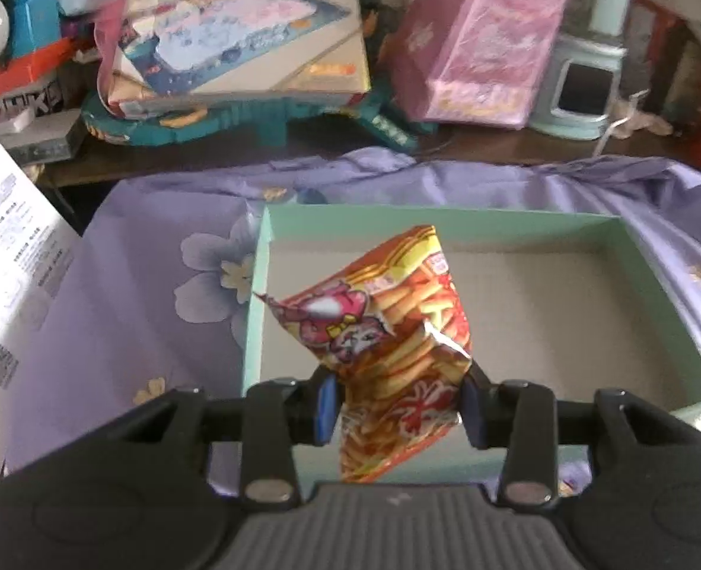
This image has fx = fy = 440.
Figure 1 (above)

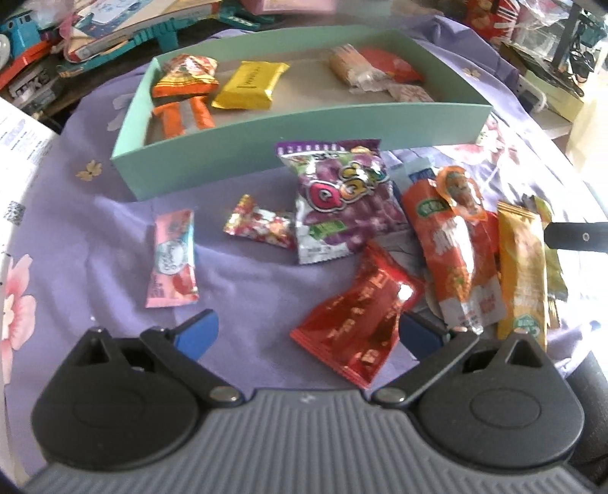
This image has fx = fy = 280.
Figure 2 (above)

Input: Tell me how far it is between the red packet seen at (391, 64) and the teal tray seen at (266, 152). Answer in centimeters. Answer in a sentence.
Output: The vector from the red packet seen at (391, 64) to the teal tray seen at (266, 152) has a length of 24.3 cm.
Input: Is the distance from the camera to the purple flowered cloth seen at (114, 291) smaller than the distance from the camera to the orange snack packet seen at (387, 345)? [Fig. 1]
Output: No.
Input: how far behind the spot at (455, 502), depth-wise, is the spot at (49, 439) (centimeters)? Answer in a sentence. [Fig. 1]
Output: With the spot at (455, 502) set to zero depth, the spot at (49, 439) sits at 21.9 cm.
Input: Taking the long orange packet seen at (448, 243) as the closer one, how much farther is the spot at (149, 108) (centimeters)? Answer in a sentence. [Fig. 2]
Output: How much farther the spot at (149, 108) is than the long orange packet seen at (448, 243) from the camera: 9.8 cm.
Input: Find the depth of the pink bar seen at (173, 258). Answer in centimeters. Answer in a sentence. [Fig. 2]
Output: From the lens, the pink bar seen at (173, 258) is about 18.5 cm away.
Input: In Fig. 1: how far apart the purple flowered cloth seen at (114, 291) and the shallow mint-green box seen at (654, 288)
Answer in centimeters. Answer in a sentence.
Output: The real-world distance between the purple flowered cloth seen at (114, 291) and the shallow mint-green box seen at (654, 288) is approximately 52.5 cm.
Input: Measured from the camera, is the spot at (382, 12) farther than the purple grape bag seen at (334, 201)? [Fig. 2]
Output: Yes.
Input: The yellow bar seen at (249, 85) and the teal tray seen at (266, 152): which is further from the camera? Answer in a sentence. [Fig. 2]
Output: Of the yellow bar seen at (249, 85) and the teal tray seen at (266, 152), the one with the larger depth is the yellow bar.
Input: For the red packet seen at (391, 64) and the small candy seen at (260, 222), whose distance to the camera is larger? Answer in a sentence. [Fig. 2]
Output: Of the red packet seen at (391, 64) and the small candy seen at (260, 222), the one farther from the camera is the red packet.
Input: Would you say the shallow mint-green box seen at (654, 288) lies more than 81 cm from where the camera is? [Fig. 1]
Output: No.
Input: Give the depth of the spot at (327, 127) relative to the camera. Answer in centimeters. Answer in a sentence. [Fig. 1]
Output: The z-distance from the camera to the spot at (327, 127) is 56.5 cm.
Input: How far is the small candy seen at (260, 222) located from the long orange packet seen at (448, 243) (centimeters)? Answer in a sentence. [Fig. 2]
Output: The estimated distance from the long orange packet seen at (448, 243) to the small candy seen at (260, 222) is 13.5 cm.
